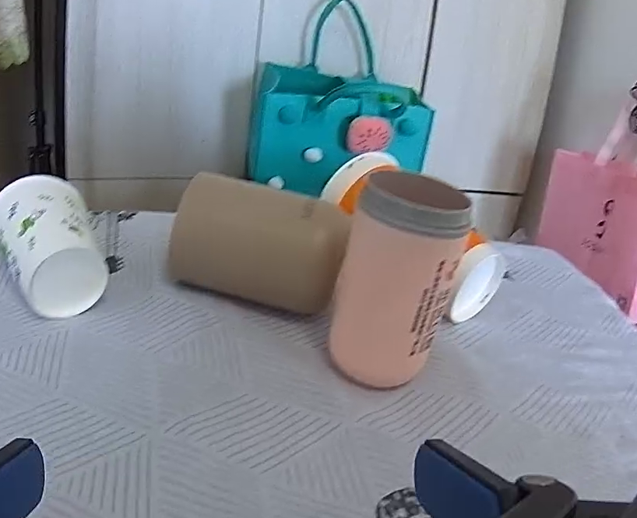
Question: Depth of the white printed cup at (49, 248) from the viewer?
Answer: Close to 31.6 cm.

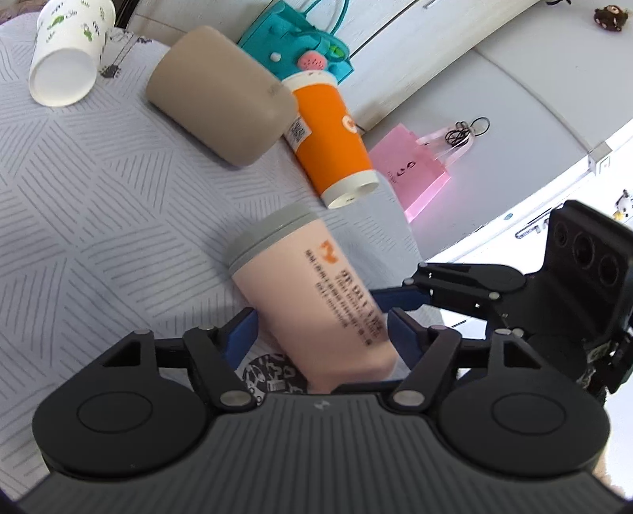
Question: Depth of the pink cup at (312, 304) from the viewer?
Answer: Close to 14.5 cm.

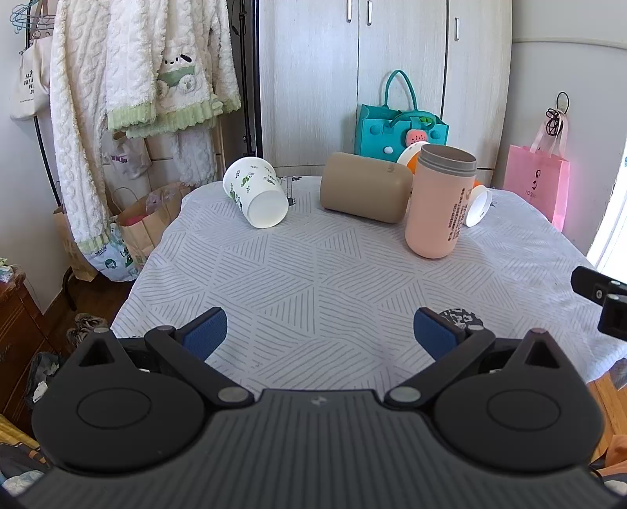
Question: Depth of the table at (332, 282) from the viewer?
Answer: Close to 27.6 cm.

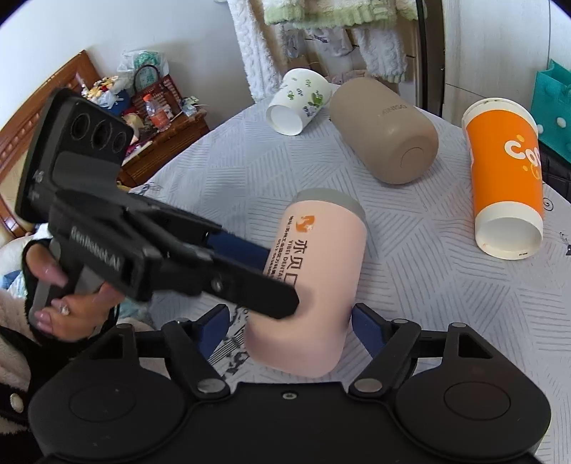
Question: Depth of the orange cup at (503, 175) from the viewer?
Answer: Close to 14.7 cm.

